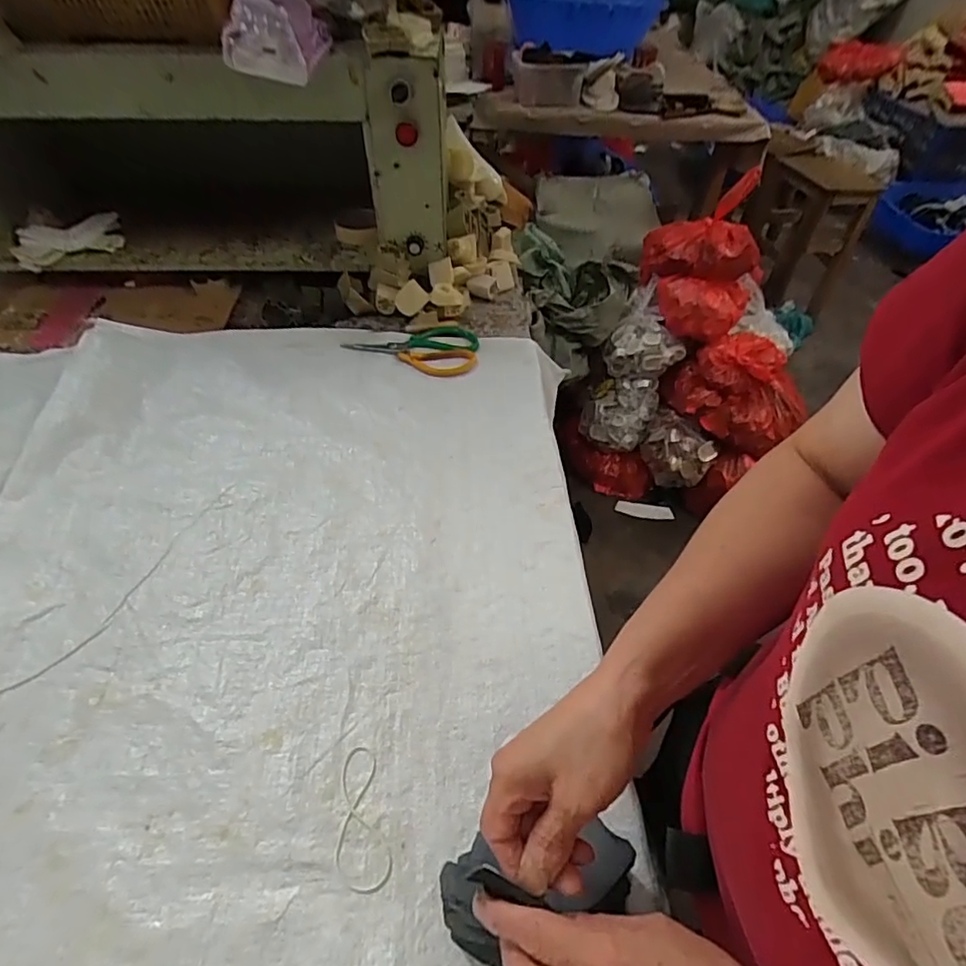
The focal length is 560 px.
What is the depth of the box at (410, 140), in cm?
74.8
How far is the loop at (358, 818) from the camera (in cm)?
43.2
